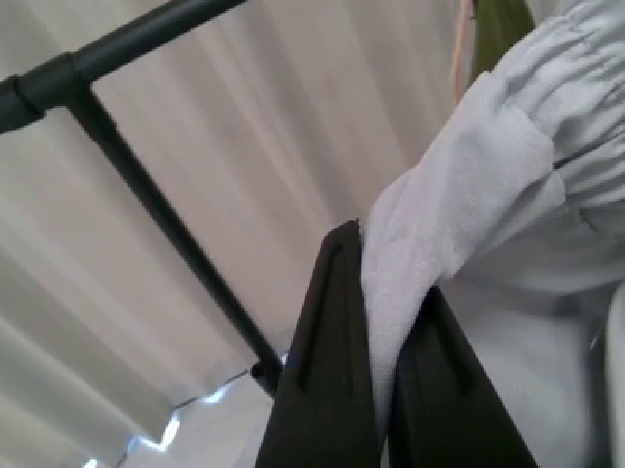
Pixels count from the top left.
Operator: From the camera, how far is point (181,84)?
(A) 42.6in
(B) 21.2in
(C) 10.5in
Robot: A
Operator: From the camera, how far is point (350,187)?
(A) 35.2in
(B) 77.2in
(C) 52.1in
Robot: C
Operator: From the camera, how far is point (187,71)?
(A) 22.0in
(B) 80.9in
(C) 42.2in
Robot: C
